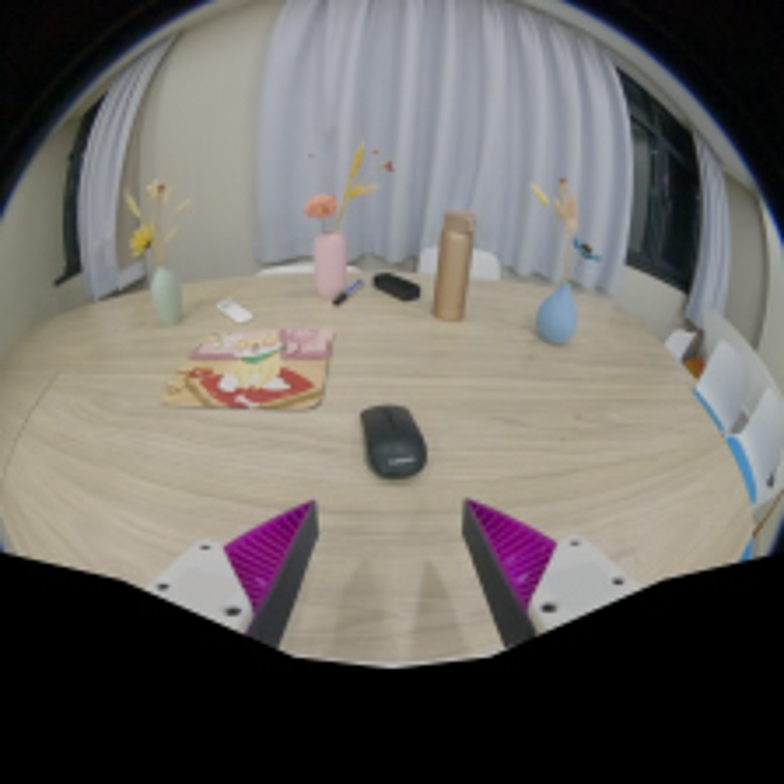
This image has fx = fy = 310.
Question: If I pad the canvas so the green vase at (x=166, y=292) ends up centred, which side needs the extra padding, right or left?
Answer: left

Question: Sweeping your eyes right to left across the picture, which one do you see second, the brown cylinder at (x=456, y=250) or the green vase at (x=166, y=292)?
Answer: the green vase

Question: If the camera were centred on the dark mouse and should pan to centre the blue vase at (x=558, y=316), which pan direction would be an error, left or right?
Answer: left

Question: If you cut the photo vertically between the blue vase at (x=558, y=316) and the dark mouse, would the dark mouse be on the left-hand piece?
Answer: yes

Question: Moving straight from the camera at a steady speed, which of the dark mouse or the green vase at (x=166, y=292) would be reached sooner?
Answer: the dark mouse

Question: Applying a synthetic depth-of-field filter focused right near the lens, which would lose more detail, the dark mouse or the brown cylinder at (x=456, y=250)?
Answer: the brown cylinder

